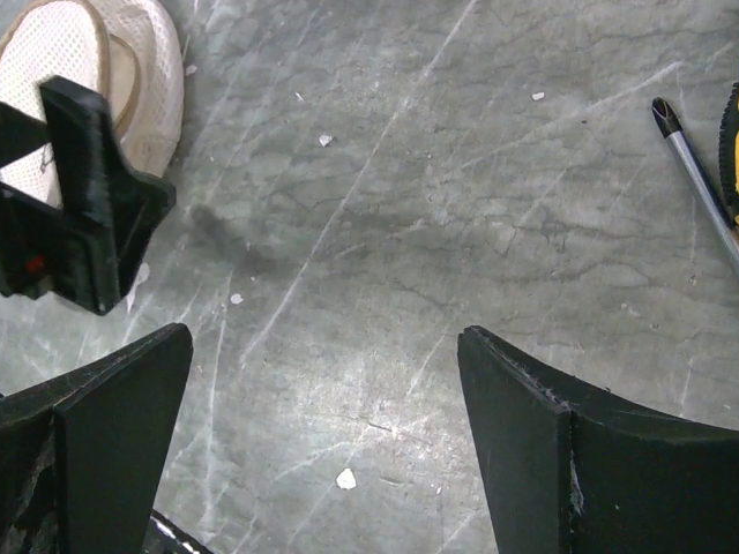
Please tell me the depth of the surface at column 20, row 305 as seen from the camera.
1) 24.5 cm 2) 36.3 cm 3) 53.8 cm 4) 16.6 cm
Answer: 2)
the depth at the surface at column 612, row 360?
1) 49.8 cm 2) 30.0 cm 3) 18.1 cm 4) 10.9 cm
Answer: 3)
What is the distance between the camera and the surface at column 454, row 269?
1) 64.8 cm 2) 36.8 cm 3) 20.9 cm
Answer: 3)
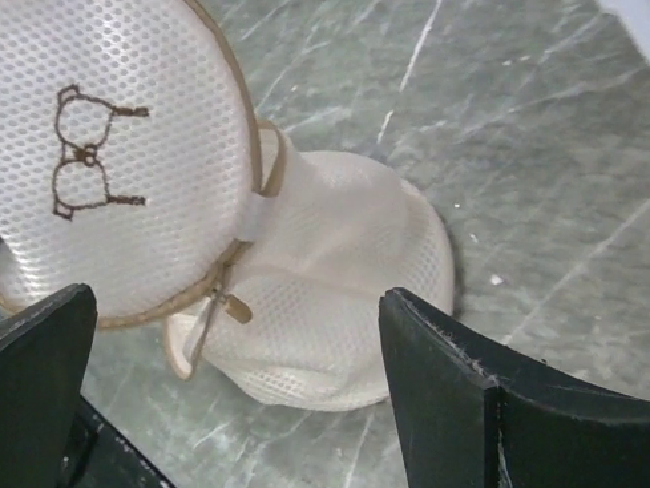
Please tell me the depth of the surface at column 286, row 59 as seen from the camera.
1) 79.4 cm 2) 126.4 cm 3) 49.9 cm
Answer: 3)
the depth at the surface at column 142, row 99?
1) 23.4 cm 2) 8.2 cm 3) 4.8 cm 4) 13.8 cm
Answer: 1)
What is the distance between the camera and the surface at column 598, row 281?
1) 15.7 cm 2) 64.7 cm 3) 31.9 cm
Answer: 3)
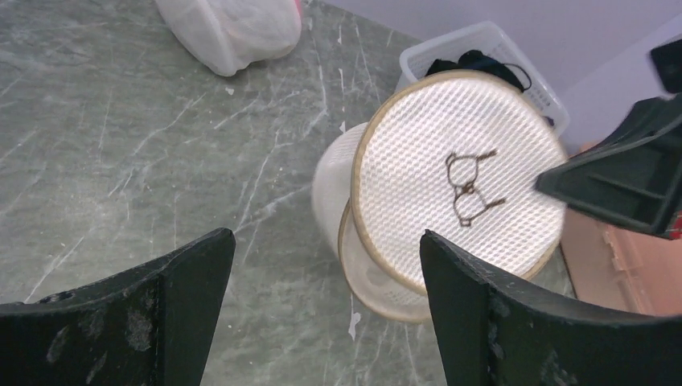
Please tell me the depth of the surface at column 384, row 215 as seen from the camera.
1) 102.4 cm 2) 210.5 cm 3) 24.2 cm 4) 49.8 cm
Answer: 3)
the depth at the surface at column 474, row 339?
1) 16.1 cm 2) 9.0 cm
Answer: 2)
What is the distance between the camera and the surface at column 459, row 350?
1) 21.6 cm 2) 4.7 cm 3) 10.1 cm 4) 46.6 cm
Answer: 3)
